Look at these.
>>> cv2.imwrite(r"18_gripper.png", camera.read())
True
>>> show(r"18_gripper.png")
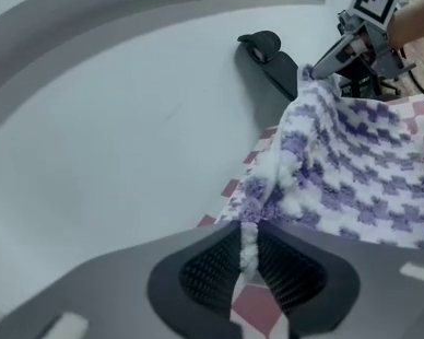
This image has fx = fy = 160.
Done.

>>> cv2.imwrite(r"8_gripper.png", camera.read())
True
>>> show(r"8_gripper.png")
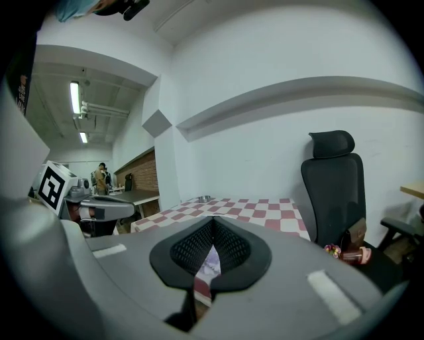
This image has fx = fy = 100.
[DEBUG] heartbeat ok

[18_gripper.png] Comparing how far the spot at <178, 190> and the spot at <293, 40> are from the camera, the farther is the spot at <293, 40>.
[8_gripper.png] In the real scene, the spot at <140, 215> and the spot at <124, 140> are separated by 2.096m, point to point.
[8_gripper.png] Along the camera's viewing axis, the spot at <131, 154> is 1.906m out.
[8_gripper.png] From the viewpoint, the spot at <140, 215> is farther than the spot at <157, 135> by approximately 0.997m.
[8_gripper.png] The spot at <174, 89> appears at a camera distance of 0.935m.
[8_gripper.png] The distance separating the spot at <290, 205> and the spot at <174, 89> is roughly 1.470m.
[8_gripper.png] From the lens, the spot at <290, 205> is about 0.456m away.
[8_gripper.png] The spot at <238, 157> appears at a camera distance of 0.777m.
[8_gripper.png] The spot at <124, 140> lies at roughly 2.257m from the camera.
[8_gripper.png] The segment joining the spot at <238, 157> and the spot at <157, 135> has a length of 0.965m.
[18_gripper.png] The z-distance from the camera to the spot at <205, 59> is 0.565m.
